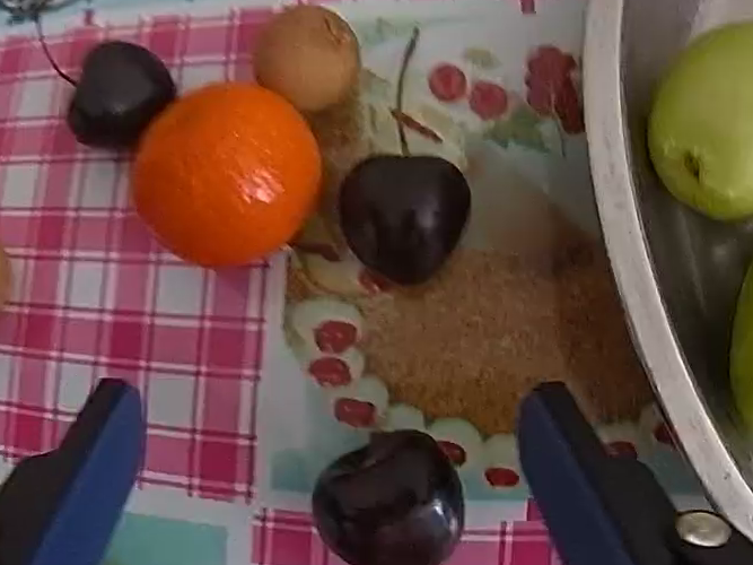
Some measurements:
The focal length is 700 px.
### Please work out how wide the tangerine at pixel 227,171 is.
3.9 centimeters

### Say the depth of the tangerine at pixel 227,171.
13.5 centimeters

